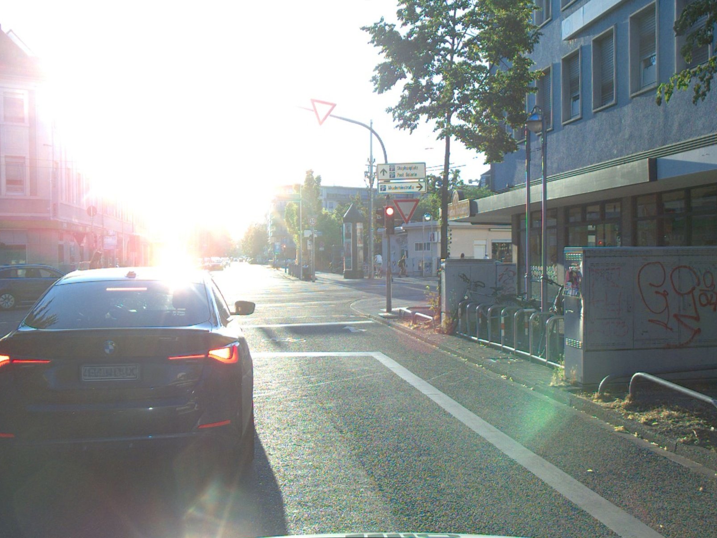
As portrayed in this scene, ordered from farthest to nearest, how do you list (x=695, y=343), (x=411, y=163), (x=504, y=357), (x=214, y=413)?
(x=411, y=163), (x=504, y=357), (x=695, y=343), (x=214, y=413)

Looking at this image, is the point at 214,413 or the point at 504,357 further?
the point at 504,357

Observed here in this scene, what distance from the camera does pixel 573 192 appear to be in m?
15.9

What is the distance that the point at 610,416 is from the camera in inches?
288

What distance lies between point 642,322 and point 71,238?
4183 centimetres

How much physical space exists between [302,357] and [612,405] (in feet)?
17.9

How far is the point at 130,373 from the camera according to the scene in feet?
15.1

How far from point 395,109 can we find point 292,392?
9.11 metres

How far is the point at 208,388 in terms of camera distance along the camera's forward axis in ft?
15.1

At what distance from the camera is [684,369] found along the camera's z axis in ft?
27.4

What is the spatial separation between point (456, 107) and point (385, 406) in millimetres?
10275

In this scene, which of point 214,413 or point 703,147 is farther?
point 703,147

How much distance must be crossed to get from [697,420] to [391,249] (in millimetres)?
62254

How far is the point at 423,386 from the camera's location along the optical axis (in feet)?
29.8

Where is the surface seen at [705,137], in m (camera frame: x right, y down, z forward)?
(6.85, -2.47, 14.21)

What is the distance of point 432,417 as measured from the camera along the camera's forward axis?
7246mm

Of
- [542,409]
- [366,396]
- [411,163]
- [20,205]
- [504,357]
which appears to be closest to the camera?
[542,409]

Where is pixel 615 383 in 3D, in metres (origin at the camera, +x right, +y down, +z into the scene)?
(3.16, 1.33, 8.85)

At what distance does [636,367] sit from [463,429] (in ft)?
10.6

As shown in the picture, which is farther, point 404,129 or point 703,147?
point 404,129

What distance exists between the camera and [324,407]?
25.1ft

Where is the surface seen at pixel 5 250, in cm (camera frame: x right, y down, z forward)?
(-1917, -97, 3948)

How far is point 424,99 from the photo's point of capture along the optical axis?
15.7 metres
